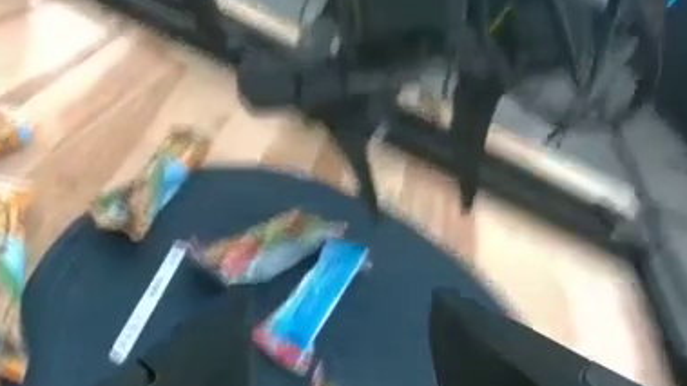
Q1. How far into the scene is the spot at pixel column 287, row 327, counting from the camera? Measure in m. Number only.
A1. 0.359

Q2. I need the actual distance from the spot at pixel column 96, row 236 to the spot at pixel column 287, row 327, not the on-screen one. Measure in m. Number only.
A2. 0.133

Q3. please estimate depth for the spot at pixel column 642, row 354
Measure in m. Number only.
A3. 0.538

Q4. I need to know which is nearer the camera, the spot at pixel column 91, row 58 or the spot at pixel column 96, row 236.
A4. spot at pixel column 96, row 236

